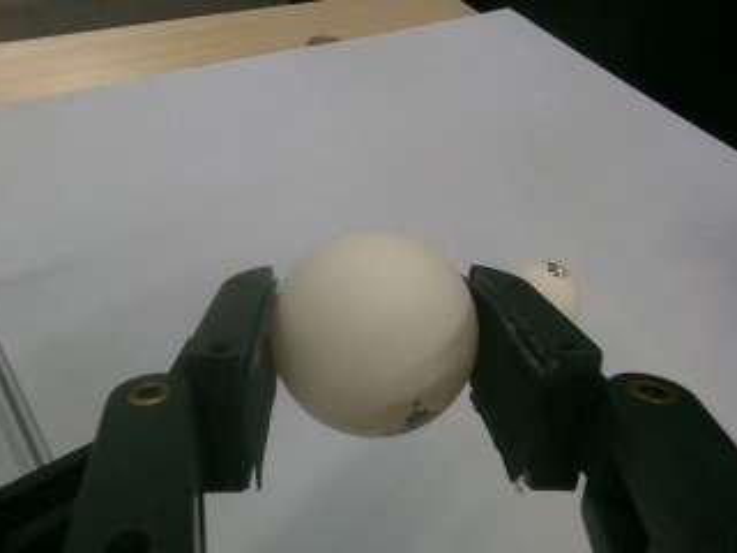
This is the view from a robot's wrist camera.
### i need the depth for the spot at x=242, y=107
32.7 cm from the camera.

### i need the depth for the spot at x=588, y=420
7.2 cm from the camera.

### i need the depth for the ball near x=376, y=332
6.8 cm from the camera.

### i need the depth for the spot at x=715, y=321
33.0 cm from the camera.

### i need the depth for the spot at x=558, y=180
38.0 cm from the camera.

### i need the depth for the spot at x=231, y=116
31.8 cm from the camera.

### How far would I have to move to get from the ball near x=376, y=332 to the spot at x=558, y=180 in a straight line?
Roughly 35.0 cm in a straight line.

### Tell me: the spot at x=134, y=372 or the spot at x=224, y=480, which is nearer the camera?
The spot at x=224, y=480 sits closer.

